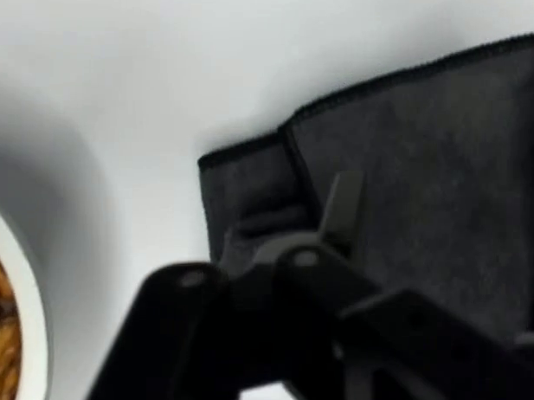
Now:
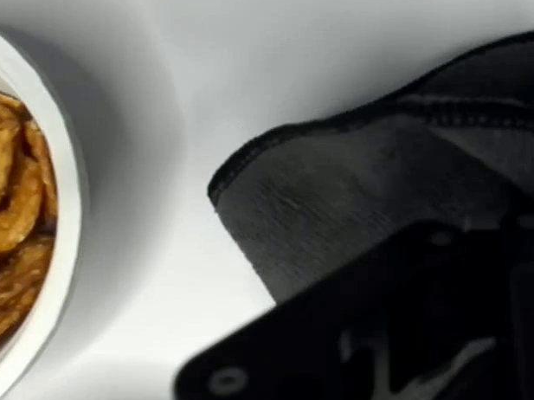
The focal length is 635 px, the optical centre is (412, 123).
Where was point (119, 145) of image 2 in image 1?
[51, 213]
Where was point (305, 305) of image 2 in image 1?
on the gripper
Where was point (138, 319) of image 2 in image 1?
hidden
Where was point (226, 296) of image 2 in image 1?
hidden
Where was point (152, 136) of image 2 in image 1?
[80, 193]
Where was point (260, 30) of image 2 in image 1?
[148, 59]
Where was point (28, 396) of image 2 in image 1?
out of view
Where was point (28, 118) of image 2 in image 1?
out of view
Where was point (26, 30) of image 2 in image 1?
out of view
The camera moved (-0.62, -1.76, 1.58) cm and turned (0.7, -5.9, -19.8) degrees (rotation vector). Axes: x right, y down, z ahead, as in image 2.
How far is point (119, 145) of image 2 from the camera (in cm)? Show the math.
Same point in image 1: (51, 213)
Lens distortion: small
Corrected for the turn = (51, 213) rotated by (-0.7, 5.9, 19.8) degrees = (122, 106)
Disparity in y = 106 - 145 = -39 px
Pixels from centre = 106 - 123 = -17 px
Depth = (focal length × move down - pixels from centre × move ahead) / disparity = (635 × (-1.76) - (-17) × 1.58) / (-39) = (-1117.6 - (-26.86)) / (-39) = -1090.74 / (-39) = 28.0 cm
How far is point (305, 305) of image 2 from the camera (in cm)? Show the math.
Same point in image 1: it moves with the camera, so can't triangulate
Depth by eye ≈ 10.1 cm
